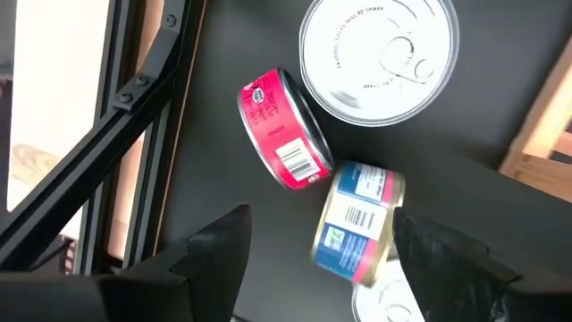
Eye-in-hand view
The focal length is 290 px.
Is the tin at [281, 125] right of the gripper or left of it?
left
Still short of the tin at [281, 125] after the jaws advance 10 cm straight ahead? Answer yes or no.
no
